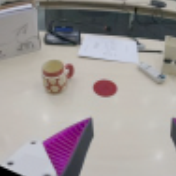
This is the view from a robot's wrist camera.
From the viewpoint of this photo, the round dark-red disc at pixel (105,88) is 61 centimeters away.
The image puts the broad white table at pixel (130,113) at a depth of 52 centimeters.
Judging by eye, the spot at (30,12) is 66 centimeters from the camera.
